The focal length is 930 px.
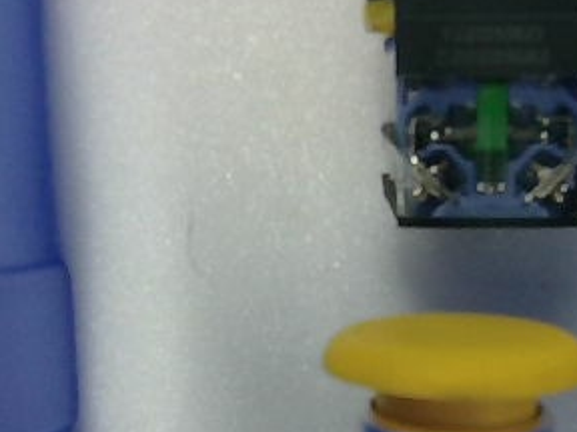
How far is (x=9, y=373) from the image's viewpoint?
0.171 m

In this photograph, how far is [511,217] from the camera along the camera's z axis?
0.154 m

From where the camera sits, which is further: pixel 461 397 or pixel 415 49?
pixel 415 49

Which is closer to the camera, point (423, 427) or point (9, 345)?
point (423, 427)

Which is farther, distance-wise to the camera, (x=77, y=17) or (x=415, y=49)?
(x=77, y=17)

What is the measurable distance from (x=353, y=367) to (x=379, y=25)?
6.0 cm

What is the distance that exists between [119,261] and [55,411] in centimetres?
3.2

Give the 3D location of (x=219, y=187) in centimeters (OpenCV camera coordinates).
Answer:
(-1.4, -0.6, 19.0)

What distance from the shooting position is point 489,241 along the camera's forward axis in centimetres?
18.4

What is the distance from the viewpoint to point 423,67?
155mm

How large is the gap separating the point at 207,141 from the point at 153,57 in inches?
0.77

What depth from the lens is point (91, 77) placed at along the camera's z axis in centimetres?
19.2

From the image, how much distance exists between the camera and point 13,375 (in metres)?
0.172

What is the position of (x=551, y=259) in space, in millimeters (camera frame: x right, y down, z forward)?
(52, 8, 181)

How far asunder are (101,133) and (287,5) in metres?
0.045

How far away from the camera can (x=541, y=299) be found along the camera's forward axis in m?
0.182

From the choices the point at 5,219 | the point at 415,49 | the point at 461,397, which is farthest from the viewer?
the point at 5,219

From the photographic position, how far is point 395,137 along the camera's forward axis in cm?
15.8

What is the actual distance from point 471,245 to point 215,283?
52 millimetres

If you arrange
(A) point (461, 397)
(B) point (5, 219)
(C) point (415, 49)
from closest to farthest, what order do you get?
(A) point (461, 397) → (C) point (415, 49) → (B) point (5, 219)

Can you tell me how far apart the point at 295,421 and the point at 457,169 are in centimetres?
6.5

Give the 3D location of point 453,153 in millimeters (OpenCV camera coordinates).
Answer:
(28, -11, 155)

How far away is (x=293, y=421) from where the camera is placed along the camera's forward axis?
18.8 centimetres
